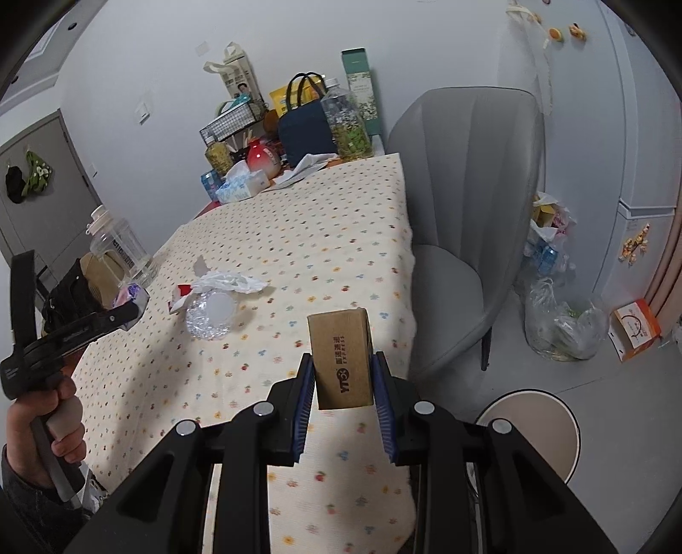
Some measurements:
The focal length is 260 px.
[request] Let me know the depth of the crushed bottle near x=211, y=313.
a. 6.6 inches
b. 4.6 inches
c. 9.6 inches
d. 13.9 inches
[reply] c
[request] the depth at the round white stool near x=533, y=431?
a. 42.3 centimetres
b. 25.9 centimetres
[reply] a
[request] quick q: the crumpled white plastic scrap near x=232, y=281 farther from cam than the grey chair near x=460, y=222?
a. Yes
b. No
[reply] b
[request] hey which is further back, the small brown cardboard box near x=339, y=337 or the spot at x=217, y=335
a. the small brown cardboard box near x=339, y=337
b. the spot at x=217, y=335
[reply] b
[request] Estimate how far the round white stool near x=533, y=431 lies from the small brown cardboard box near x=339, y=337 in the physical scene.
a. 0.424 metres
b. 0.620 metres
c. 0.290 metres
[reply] b
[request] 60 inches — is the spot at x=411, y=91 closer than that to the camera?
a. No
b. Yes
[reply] b
